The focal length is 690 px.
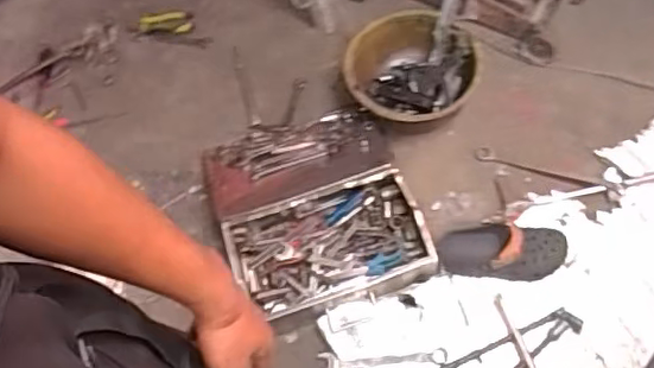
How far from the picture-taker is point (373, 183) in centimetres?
153.2

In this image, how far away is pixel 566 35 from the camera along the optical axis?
1766 millimetres

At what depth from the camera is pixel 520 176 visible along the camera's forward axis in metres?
1.597

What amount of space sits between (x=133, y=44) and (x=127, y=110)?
0.210 m

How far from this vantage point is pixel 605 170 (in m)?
1.558

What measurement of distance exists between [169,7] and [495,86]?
92.2 cm

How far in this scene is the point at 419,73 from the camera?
5.597 feet

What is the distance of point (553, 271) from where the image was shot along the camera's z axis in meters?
1.447

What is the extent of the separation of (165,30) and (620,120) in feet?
3.900

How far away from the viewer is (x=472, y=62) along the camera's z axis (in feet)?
5.280

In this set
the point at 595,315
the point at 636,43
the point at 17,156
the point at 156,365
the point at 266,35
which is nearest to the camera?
the point at 17,156

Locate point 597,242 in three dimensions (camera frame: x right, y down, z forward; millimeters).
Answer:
(592, 129, 1483)

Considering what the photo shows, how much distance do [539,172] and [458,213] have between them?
0.702 feet

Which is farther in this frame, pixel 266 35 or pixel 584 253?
pixel 266 35

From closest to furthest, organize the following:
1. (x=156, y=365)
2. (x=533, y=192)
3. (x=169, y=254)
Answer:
(x=169, y=254)
(x=156, y=365)
(x=533, y=192)

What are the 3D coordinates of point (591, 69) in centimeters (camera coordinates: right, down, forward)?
(66.6, -28.8, 171.6)

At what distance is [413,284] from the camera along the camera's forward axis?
1448 mm

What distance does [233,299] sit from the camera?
0.575 m

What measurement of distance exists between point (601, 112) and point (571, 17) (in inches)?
11.90

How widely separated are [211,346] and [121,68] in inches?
55.26

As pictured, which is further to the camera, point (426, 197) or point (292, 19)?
point (292, 19)

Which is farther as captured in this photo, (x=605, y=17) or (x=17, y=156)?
(x=605, y=17)

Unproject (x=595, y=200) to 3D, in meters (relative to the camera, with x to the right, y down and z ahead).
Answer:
(0.606, 0.036, 1.533)
